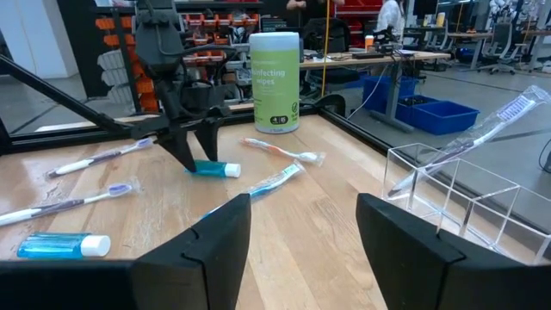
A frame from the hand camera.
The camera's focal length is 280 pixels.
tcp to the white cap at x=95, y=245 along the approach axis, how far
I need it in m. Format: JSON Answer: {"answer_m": 0.157}
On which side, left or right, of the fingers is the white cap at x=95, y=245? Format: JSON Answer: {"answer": "left"}
